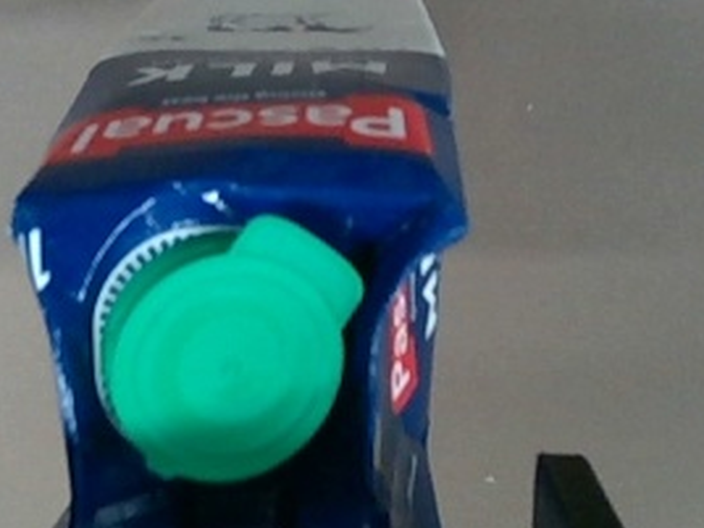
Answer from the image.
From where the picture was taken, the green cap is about 12.6 centimeters away.
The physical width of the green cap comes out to 3.5 centimeters.
